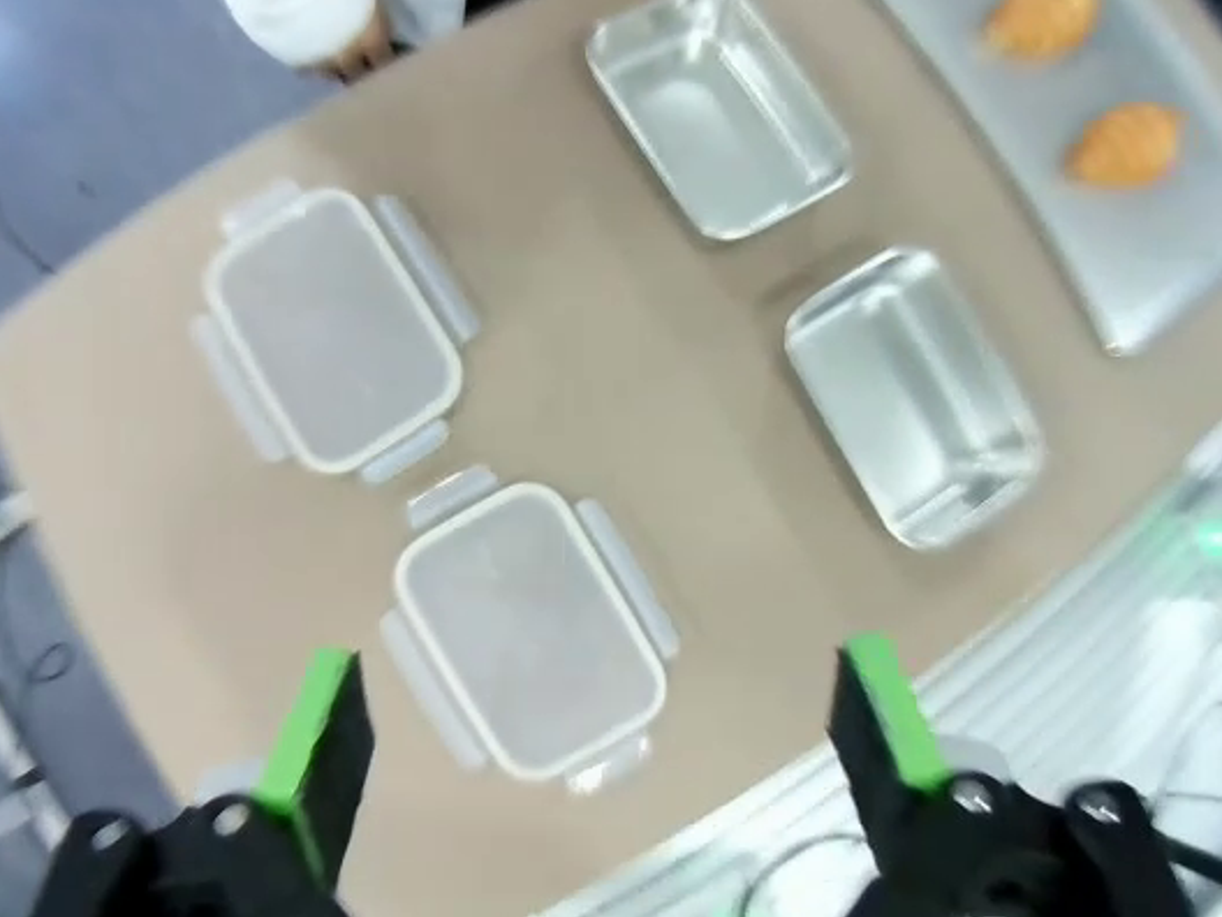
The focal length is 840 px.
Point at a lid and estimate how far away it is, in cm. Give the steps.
Pixel: (348, 357)
Edge pixels: (251, 381), (412, 280)
Apparent size = √((412 − 251)² + (381 − 280)²) = 190 px
Actual size ≈ 13.4 cm
Depth = focal length × actual size ÷ apparent size = 840 × 13.4 ÷ 190 = 59.2 cm
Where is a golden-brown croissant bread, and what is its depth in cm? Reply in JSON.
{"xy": [1047, 12], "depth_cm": 58.4}
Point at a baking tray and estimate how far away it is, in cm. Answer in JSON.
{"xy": [1144, 253], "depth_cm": 61.3}
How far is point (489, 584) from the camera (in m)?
0.555
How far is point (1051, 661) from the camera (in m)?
0.716
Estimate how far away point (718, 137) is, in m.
0.593
